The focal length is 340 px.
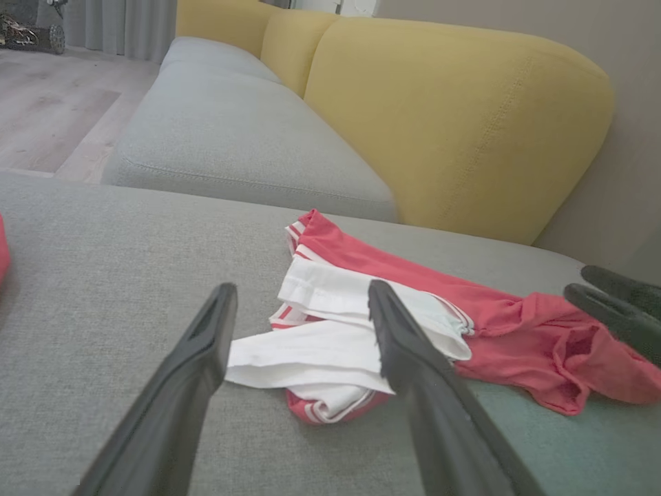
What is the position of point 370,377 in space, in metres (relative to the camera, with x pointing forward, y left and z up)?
(0.193, -0.023, -0.074)

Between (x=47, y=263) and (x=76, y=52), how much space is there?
3384 millimetres

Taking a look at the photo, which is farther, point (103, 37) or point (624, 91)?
point (103, 37)

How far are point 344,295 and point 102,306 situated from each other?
164 millimetres

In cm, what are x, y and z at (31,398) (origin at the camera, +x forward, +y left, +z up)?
(15.1, 15.3, -7.7)

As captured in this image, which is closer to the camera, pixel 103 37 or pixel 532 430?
pixel 532 430

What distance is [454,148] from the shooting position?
0.66 m

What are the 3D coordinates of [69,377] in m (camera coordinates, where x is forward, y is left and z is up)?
(0.166, 0.142, -0.071)

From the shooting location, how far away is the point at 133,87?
2.11 metres

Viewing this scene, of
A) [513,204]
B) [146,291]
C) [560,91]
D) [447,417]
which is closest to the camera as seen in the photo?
[447,417]

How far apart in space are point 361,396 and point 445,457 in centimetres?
13.0

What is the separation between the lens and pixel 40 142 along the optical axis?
3.760 ft

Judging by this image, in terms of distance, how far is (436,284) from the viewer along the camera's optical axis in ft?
1.05

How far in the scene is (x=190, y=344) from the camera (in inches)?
3.04

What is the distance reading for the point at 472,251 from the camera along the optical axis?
48.5 centimetres

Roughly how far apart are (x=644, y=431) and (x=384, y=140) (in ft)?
2.43

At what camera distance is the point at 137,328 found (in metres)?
0.20

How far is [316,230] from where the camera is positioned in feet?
1.01

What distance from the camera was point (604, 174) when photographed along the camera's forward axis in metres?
0.72

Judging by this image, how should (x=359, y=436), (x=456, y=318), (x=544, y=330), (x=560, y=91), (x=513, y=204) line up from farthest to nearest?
1. (x=513, y=204)
2. (x=560, y=91)
3. (x=544, y=330)
4. (x=456, y=318)
5. (x=359, y=436)

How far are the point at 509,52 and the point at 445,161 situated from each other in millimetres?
203

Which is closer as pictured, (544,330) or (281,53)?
(544,330)

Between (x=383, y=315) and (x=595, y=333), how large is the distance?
10.70 inches
